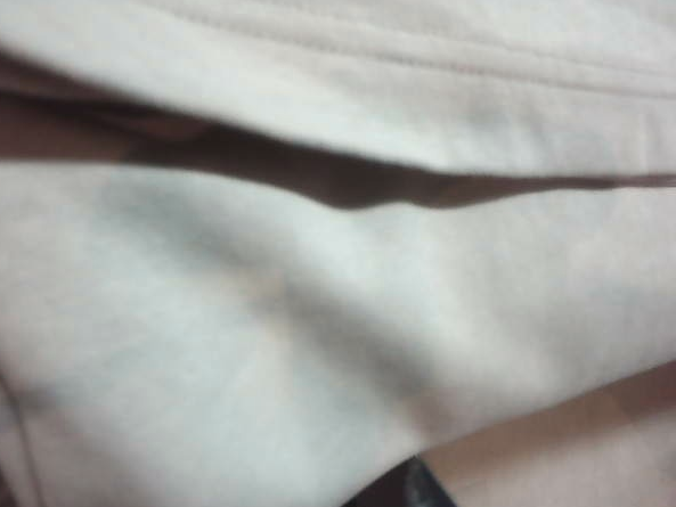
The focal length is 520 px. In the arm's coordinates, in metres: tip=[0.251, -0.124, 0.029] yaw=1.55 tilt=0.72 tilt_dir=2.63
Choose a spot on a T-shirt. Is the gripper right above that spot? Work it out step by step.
T-shirt: pixel (287, 316)
Going straight down, the gripper lands at: (270, 477)
Offset right in the image ≈ -0.001 m
Offset up in the image ≈ 0.029 m
Image right, in the arm's axes = (cos(yaw), sin(yaw)) = (cos(1.55), sin(1.55)) = (0.021, 1.000)
Image up, in the arm's axes = (-sin(yaw), cos(yaw)) = (-1.000, 0.021)
Move = offset right × image right + offset up × image up = -0.001 × (0.021, 1.000) + 0.029 × (-1.000, 0.021) = (-0.029, 0.000) m
New position = tip + move = (0.251, -0.124) + (-0.029, 0.000) = (0.222, -0.124) m
Length of the move = √((-0.029)² + 0.000²) = 0.029 m
Lined up (within 0.02 m)? 0.029 ≥ 0.02, so no
